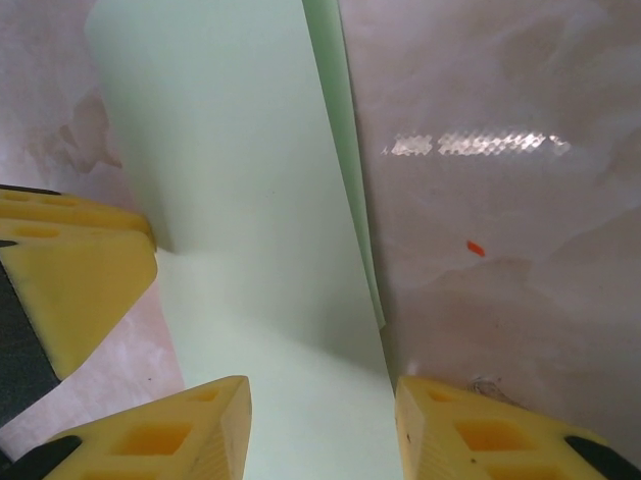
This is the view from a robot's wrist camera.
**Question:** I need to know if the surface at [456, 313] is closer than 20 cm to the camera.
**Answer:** yes

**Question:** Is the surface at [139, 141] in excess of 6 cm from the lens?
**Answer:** yes

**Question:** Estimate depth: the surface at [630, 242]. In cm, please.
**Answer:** approximately 6.6 cm

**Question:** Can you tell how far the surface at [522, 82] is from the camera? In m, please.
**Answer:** approximately 0.069 m

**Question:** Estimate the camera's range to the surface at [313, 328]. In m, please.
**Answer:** approximately 0.110 m

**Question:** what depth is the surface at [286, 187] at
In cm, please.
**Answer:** approximately 10.4 cm

